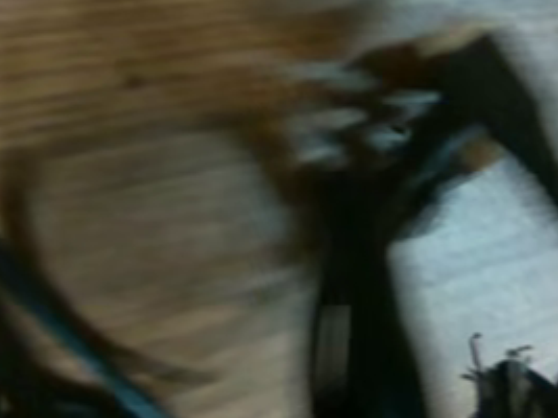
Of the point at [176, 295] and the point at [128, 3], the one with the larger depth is the point at [176, 295].
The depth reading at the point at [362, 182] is 180 millimetres.
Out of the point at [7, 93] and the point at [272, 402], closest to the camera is the point at [7, 93].
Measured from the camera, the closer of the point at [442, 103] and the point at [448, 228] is the point at [442, 103].
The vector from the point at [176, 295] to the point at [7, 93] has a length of 73 millimetres.
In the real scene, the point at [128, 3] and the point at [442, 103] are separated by 89 millimetres, point to point.
